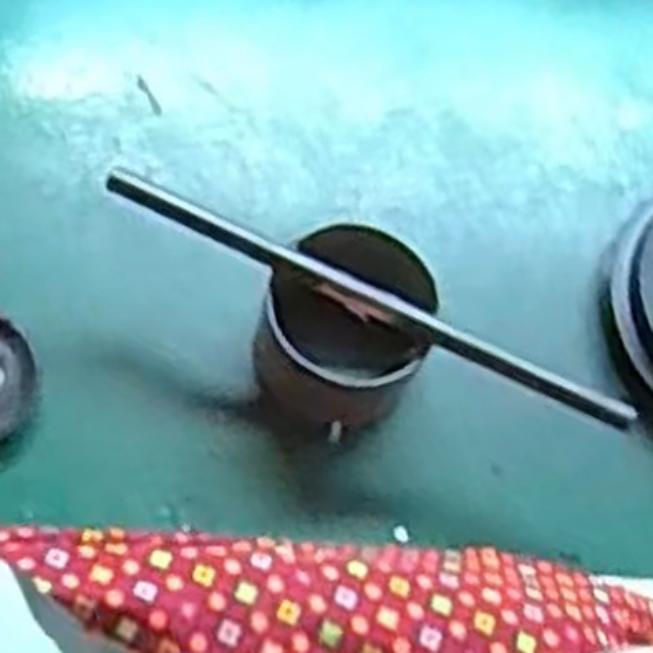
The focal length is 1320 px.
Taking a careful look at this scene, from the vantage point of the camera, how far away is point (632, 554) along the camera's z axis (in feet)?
1.923

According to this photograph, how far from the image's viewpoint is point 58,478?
570 millimetres

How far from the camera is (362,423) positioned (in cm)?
58.9

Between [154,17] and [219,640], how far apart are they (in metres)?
0.344

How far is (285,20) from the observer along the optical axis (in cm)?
67.1

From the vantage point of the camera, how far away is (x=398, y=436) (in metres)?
0.588

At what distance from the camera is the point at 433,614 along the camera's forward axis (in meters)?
0.463

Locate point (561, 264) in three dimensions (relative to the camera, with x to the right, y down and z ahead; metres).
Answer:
(0.113, -0.030, 0.639)

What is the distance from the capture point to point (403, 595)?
1.527 ft

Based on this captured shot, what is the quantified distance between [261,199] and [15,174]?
11.6cm

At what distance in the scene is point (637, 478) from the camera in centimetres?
60.0

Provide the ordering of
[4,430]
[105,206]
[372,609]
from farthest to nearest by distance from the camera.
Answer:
[105,206]
[4,430]
[372,609]

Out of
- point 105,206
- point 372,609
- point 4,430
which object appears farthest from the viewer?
point 105,206

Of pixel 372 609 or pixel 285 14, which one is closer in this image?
pixel 372 609

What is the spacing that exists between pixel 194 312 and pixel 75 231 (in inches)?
2.75

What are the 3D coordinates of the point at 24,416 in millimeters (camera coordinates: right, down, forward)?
(-131, 39, 565)

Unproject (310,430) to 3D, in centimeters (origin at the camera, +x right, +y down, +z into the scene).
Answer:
(-0.7, 4.6, 58.7)

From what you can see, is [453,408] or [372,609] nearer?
[372,609]

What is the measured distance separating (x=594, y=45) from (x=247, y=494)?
0.297 metres

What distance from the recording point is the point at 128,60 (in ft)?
2.126

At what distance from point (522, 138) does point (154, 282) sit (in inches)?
7.75

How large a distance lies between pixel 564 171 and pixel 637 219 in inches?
1.76

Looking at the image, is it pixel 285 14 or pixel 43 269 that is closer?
pixel 43 269
